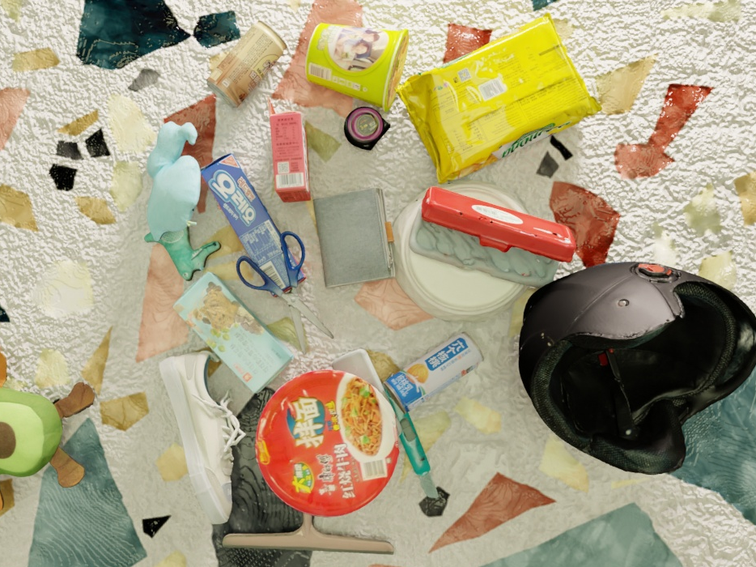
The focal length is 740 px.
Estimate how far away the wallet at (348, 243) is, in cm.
105.3
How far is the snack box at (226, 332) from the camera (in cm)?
105.7
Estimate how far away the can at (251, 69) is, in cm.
105.2
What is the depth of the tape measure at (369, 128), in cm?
105.0
